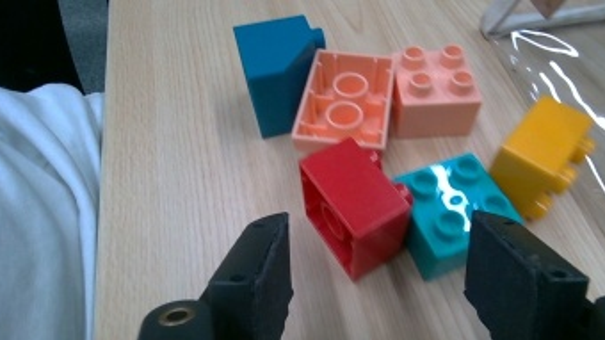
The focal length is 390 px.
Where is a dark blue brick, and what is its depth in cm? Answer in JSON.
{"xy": [276, 73], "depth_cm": 13.7}
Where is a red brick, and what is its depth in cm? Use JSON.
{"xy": [358, 214], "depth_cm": 10.8}
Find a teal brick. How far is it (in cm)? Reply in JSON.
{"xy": [447, 212], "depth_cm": 11.8}
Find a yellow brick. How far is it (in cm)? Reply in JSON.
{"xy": [543, 161], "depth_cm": 11.7}
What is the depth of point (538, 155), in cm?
11.8
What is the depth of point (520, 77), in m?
0.183
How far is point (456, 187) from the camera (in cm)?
12.5
